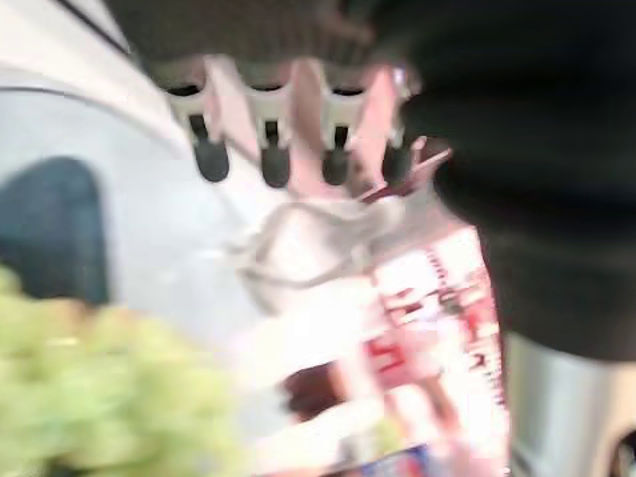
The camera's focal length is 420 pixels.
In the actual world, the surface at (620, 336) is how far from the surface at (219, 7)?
Best guess: 8.6 cm.
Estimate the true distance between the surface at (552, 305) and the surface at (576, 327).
approx 0.7 cm
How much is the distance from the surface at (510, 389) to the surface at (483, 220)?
Best guess: 6.4 cm.
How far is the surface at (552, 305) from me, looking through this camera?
Looks like 7.3 cm.
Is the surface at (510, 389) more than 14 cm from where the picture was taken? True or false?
False
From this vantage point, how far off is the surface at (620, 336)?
It's about 7.3 cm away.
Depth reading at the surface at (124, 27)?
Looks like 7.5 cm.
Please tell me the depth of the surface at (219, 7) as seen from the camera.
I'd estimate 6.7 cm.
